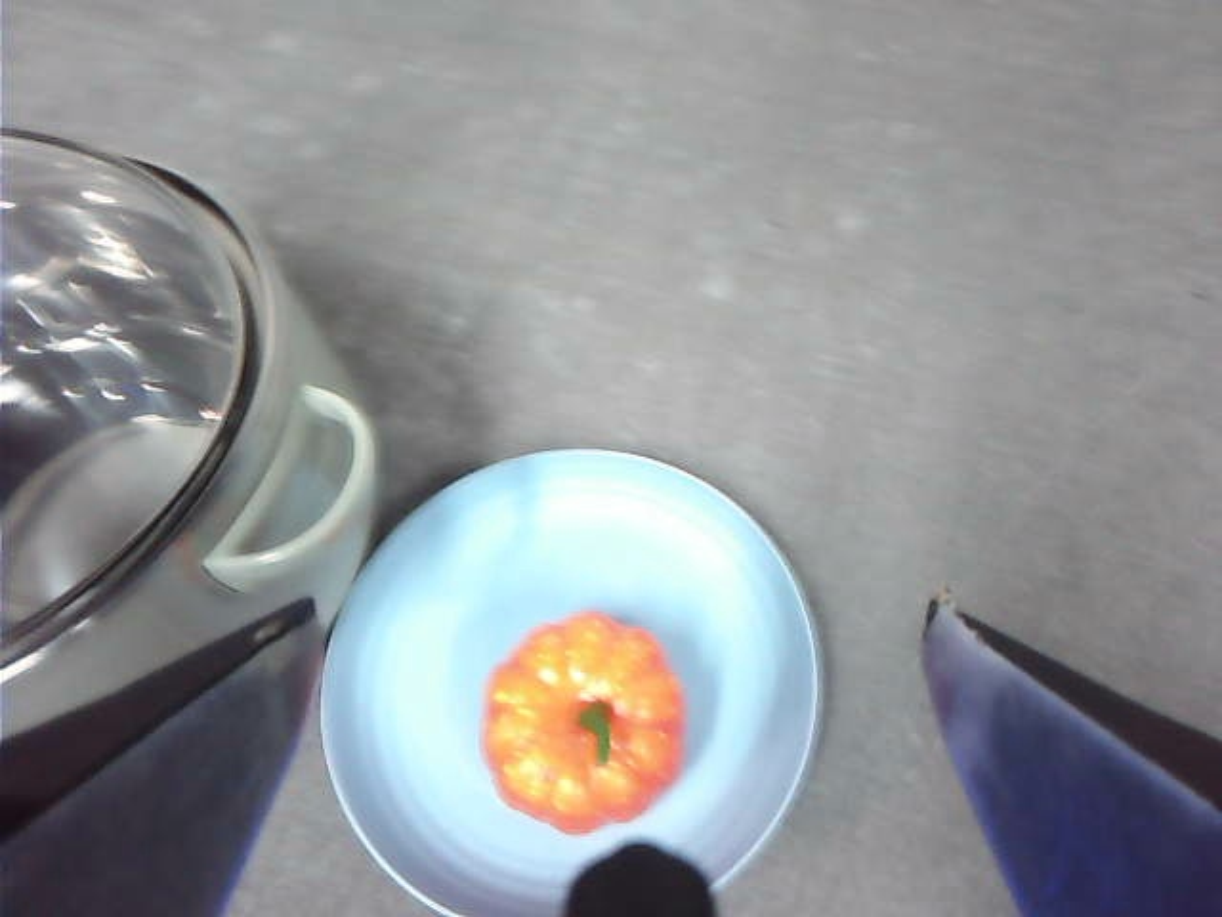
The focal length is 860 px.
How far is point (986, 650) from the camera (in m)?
0.112
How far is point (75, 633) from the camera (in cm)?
24.8
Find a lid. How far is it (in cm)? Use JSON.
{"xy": [121, 367], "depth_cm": 40.3}
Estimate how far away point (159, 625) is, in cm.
26.9
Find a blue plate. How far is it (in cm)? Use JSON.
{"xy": [545, 535], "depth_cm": 40.2}
